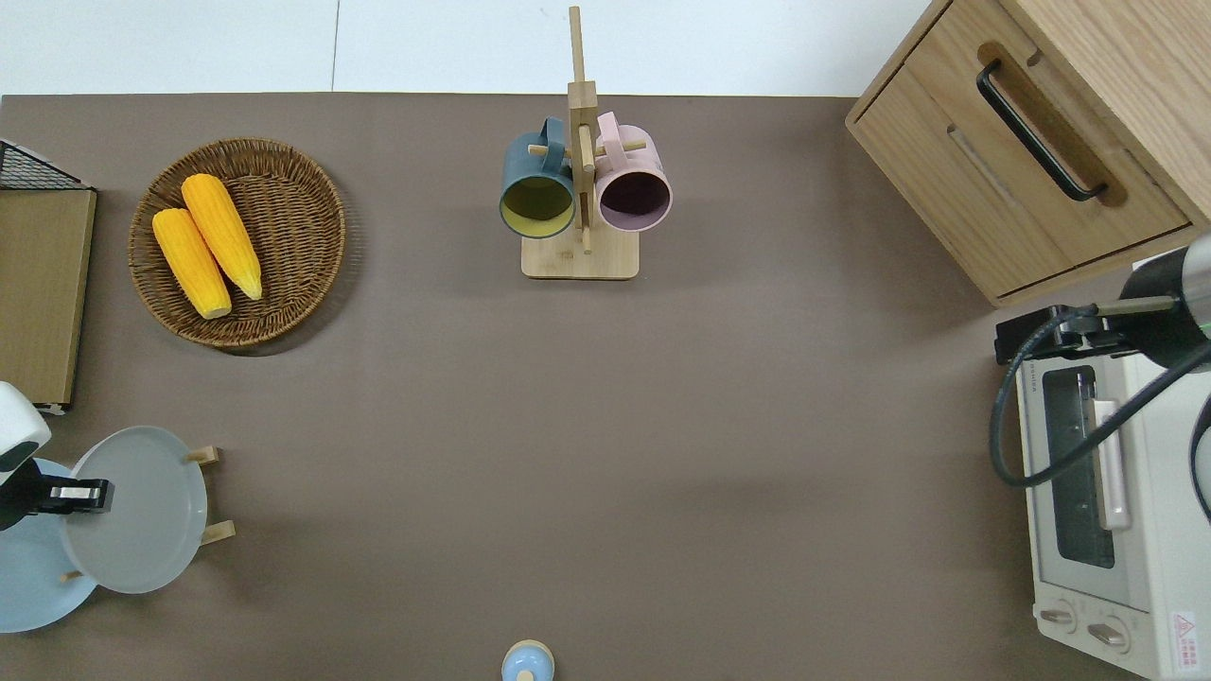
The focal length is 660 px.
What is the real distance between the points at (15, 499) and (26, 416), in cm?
8.6
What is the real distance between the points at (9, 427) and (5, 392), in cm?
3.3
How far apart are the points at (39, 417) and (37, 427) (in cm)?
1.2
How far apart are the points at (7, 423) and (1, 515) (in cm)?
9.3
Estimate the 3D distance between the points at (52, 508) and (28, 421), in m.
0.142
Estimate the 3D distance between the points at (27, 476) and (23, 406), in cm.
7.9
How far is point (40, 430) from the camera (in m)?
0.530
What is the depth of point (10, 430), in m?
0.520
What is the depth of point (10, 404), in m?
0.530
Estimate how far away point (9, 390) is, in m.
0.537
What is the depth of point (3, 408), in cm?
52.7
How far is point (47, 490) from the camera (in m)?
0.590
